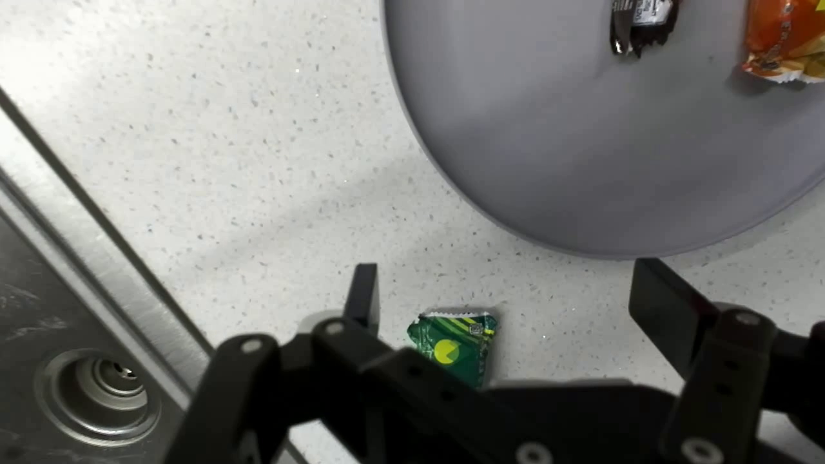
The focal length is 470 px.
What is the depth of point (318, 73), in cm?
23.7
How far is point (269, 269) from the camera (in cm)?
27.4
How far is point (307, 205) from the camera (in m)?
0.261
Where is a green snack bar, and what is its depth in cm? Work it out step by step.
Position in the image: (451, 336)
Edges: (407, 332), (487, 351)
Size in the image = sqrt((487 - 407)^2 + (351 - 332)^2) = 82 px
True size ≈ 4.8 cm
Depth = focal length * true size / size in the image = 470 * 4.8 / 82 = 27.5 cm
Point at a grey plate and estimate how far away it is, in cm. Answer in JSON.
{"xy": [626, 158], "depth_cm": 25.4}
